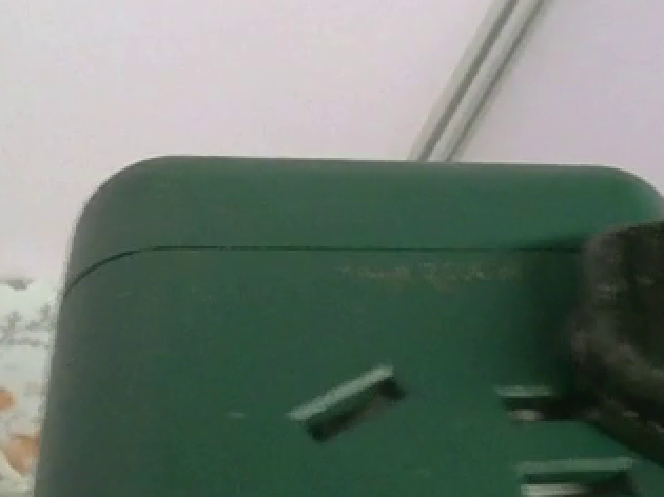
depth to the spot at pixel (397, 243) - 8 cm.
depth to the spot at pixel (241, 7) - 60 cm.
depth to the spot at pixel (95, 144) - 60 cm.
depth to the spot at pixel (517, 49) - 76 cm.
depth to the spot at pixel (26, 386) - 54 cm.
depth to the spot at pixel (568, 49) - 74 cm.
